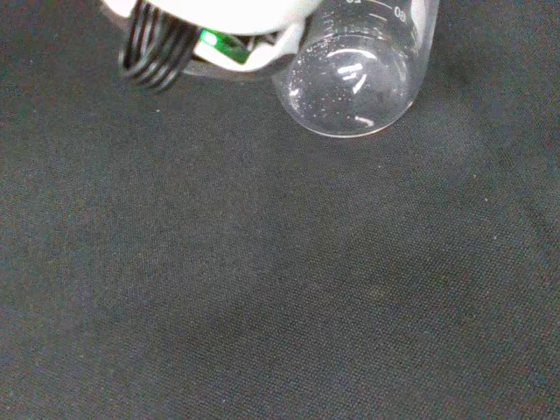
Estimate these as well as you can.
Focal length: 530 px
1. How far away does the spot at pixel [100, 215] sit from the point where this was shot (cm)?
17.6 cm
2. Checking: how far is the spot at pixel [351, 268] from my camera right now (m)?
0.152 m
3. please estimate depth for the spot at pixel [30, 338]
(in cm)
15.8 cm
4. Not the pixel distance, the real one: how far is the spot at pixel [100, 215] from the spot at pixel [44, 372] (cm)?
5.1 cm
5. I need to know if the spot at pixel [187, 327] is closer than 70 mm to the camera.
no
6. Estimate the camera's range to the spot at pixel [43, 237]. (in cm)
17.5 cm
